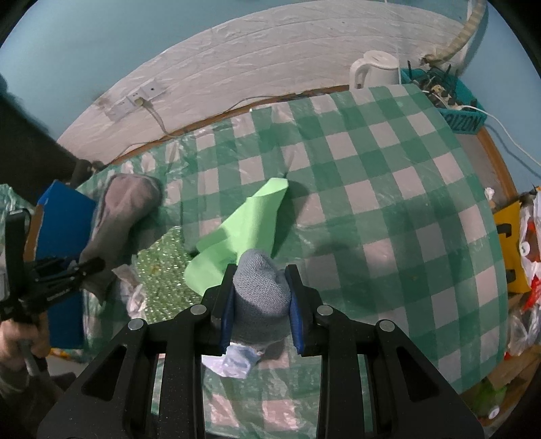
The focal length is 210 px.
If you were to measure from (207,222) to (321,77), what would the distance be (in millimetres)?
744

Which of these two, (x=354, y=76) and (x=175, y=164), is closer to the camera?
(x=175, y=164)

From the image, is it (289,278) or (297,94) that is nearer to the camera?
(289,278)

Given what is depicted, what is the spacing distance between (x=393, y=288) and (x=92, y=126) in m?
1.26

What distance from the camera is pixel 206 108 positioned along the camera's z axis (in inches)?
30.99

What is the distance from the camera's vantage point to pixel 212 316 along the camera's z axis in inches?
2.82

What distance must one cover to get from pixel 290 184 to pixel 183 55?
0.68m

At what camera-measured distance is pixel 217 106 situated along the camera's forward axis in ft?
2.57

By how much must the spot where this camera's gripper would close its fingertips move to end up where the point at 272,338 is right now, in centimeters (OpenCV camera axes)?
(0.5, 2.6, -3.3)

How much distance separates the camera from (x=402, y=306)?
0.495 feet

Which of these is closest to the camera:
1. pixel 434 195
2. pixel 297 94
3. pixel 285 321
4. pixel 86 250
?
pixel 285 321

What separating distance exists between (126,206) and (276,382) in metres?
0.28

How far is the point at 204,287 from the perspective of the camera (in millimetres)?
171

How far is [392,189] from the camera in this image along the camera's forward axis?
0.19 meters

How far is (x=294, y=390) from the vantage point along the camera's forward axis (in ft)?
0.47

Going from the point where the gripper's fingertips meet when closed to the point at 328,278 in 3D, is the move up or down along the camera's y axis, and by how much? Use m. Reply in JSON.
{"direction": "down", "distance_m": 0.021}

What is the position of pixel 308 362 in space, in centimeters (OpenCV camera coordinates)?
(4.3, 13.2, 15.5)

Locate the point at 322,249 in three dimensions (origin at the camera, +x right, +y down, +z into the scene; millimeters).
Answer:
(60, 30, 200)

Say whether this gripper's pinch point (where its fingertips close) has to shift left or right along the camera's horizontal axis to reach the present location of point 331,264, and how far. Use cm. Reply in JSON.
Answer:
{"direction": "right", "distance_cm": 6.7}

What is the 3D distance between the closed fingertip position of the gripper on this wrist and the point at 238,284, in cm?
3.8

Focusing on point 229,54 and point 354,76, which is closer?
point 354,76

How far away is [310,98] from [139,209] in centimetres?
28.1

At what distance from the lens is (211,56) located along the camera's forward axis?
1.811 feet

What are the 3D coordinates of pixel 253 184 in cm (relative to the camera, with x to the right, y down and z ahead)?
(-0.9, -4.0, 24.6)

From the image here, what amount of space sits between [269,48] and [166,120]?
21.65 inches

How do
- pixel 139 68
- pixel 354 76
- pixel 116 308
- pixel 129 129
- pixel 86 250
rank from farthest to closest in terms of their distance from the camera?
pixel 129 129 > pixel 139 68 > pixel 354 76 > pixel 116 308 > pixel 86 250

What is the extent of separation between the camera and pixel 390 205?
7.39 inches
